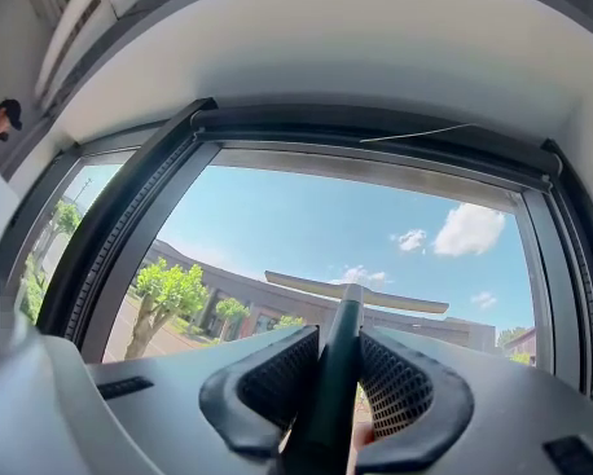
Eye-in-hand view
- how far between the surface at 251,271 and the surface at 180,163
In mm, please. Leave out the unit.
= 316
- Would you say the surface at 385,392 is behind the surface at 436,110, depth-wise, from the camera's view? (yes/no)
= No
- Say the depth of the surface at 251,271. In mm, please. Leave out the unit.
= 325
- Which has the larger depth value, the surface at 180,163 or the surface at 517,198?
= surface at 180,163
- Along the viewing direction, how far away is the surface at 416,221 (mm)? Leave out the unit.
= 290
- How far away does the surface at 403,229 sit from the point where this was shot (mm)? Leave out the unit.
= 291
- Roughly how far is the surface at 403,229 from the surface at 436,110 in the actual scene (mm)? Leave out the unit.
= 284
- How far are the surface at 385,392 and the surface at 416,221 from each other (mm)? Leave out the unit.
= 292
